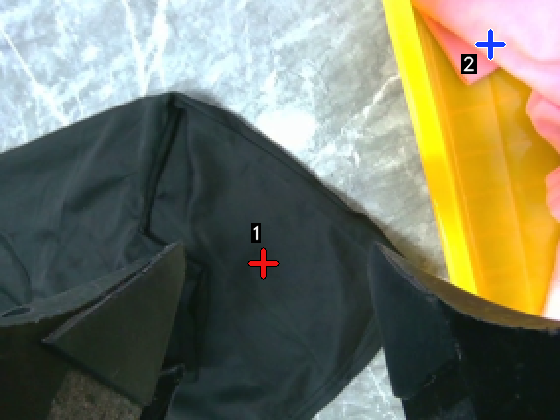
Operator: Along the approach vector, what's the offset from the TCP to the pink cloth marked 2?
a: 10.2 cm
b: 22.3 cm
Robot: a: 10.2 cm
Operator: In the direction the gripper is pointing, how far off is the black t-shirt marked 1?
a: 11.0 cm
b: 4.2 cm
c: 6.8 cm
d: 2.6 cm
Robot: c: 6.8 cm
